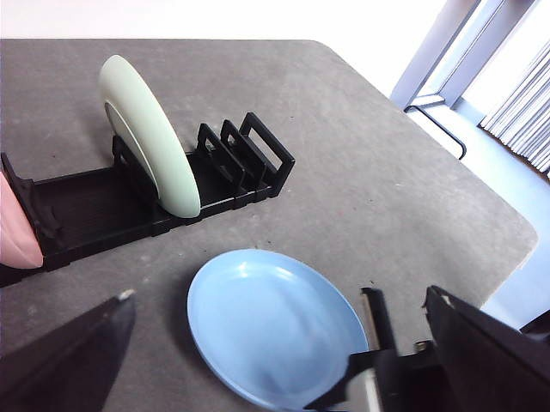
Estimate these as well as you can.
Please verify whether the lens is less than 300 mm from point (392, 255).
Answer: No.
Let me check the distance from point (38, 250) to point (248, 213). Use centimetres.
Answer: 28.0 cm.
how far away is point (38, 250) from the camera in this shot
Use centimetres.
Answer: 37.8 cm.
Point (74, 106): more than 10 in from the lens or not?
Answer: Yes.
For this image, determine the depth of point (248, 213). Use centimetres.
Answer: 58.6 cm.
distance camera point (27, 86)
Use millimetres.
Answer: 591 mm.
